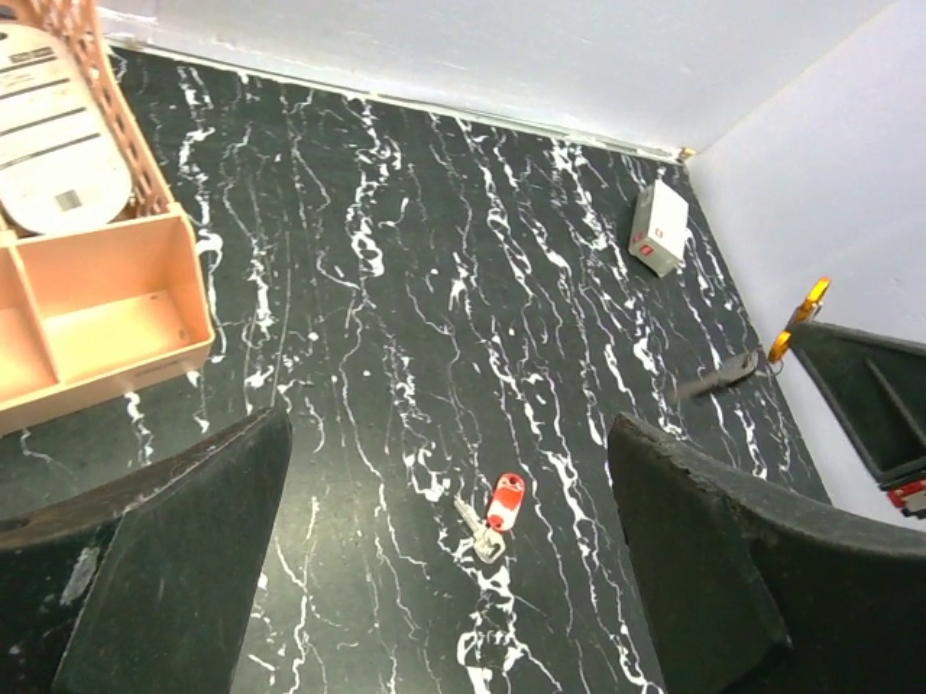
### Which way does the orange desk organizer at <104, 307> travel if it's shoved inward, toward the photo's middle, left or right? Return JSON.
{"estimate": "right"}

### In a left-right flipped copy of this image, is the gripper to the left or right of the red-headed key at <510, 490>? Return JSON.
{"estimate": "right"}

